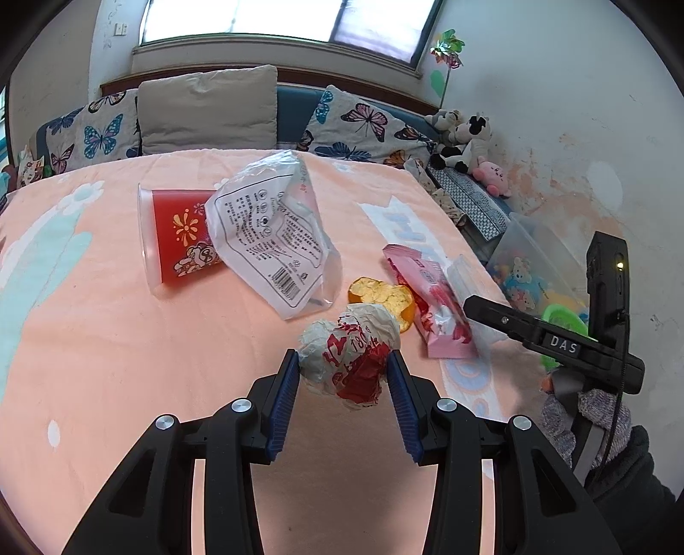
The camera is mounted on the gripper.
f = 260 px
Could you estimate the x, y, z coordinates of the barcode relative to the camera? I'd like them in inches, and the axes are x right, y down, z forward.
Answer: (-1.7, -0.3, 7.5)
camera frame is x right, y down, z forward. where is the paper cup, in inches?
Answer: (-4.6, -1.3, 6.2)
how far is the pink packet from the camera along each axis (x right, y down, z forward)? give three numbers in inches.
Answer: (3.3, 1.0, 8.2)
